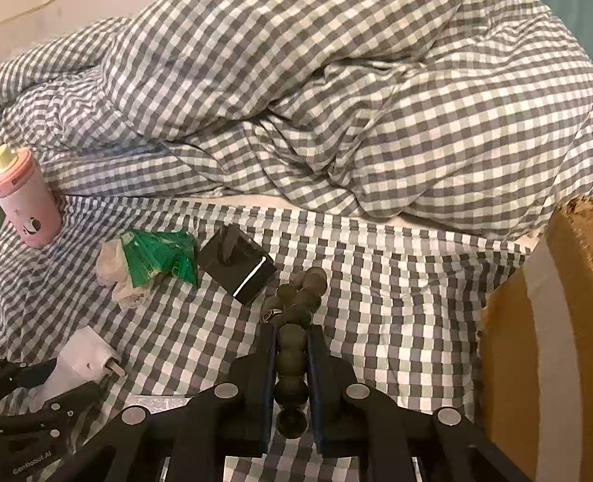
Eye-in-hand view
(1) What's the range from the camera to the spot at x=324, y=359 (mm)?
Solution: Close to 93 millimeters.
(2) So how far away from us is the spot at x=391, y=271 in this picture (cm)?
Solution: It's about 27.5 centimeters away.
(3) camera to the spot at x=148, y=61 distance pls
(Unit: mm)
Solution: That's 251 millimeters.
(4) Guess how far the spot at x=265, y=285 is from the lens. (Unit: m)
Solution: Approximately 0.266 meters.
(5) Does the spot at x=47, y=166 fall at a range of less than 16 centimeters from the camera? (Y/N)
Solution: N
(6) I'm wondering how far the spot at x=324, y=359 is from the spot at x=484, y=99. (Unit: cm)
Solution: That's roughly 26.0 centimeters.
